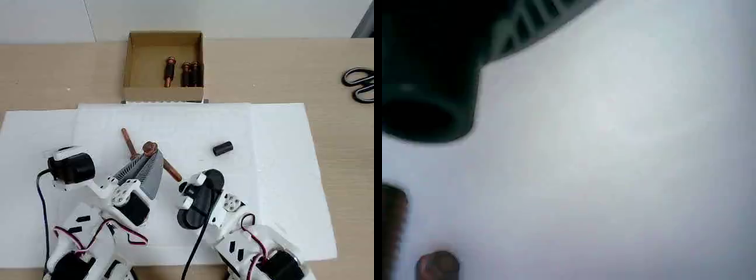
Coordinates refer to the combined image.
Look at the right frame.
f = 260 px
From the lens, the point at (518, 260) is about 19.7 cm away.
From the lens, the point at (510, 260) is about 19.6 cm away.
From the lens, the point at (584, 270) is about 20.3 cm away.
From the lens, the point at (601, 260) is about 20.9 cm away.
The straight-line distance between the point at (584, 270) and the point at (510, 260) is 5.6 cm.
